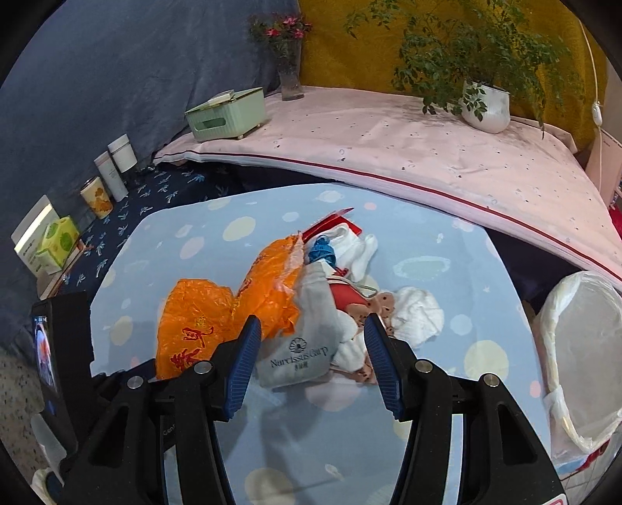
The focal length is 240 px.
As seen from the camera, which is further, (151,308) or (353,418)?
(151,308)

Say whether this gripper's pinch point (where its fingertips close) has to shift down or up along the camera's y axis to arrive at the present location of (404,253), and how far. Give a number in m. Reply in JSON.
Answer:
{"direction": "up", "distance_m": 0.046}

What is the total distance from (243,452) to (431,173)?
41.5cm

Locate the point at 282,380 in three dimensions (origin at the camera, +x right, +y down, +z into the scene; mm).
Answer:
(-23, 91, 167)

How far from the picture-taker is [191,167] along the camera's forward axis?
2.144 feet

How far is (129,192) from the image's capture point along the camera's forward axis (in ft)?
2.147

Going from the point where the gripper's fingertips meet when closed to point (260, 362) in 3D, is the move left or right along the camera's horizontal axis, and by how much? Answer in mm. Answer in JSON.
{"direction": "left", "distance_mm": 42}

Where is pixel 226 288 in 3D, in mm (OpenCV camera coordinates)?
(-91, 29, 245)

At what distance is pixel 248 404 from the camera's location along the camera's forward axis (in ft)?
0.608

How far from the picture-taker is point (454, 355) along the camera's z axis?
0.185 m

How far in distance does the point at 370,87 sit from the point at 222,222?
0.892 meters

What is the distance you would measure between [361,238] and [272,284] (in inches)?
6.61

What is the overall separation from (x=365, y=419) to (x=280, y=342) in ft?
0.320

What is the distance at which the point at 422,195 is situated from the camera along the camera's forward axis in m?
0.316

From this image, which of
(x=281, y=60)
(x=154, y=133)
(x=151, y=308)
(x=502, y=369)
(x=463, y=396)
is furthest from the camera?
(x=281, y=60)

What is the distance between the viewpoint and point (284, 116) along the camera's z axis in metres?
0.635

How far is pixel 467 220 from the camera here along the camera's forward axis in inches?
11.74

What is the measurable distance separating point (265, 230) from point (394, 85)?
1.908 ft

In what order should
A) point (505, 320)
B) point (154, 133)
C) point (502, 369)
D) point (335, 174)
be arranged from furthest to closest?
point (154, 133) → point (335, 174) → point (505, 320) → point (502, 369)

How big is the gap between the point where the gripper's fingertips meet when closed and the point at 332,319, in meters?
0.043

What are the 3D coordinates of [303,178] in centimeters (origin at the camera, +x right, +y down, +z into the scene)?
(-1.7, -15.2, 42.5)

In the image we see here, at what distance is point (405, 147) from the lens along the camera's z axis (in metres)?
0.392

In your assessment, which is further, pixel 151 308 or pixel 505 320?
pixel 151 308

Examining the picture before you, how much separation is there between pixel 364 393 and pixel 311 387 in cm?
4.7

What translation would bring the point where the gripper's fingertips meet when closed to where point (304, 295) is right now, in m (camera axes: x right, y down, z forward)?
(-0.008, -0.010, 0.057)

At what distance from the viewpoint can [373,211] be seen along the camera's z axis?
0.331 m
